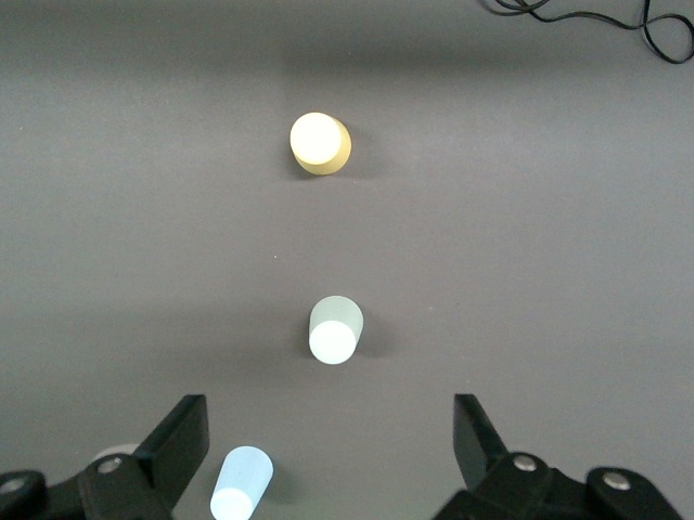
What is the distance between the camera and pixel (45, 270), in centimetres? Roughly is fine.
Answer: Roughly 59cm from the viewpoint.
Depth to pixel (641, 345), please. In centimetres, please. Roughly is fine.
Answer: I'd estimate 59cm.
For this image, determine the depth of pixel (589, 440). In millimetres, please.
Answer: Around 614mm.
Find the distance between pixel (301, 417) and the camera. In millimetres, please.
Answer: 620mm from the camera.
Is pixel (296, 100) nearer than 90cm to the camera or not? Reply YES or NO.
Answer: YES
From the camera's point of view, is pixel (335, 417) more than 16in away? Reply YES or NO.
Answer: YES
